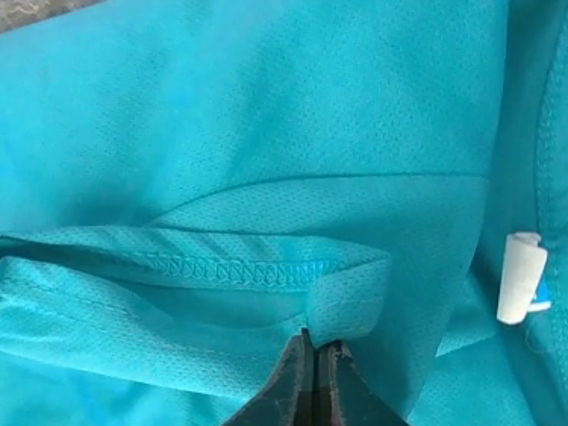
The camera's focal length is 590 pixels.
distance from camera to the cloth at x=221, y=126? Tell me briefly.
19.4 centimeters.
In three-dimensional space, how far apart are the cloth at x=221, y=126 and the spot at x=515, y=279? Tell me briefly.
Close to 10.6 centimeters.
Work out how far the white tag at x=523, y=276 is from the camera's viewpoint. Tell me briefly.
The depth is 18.2 centimeters.
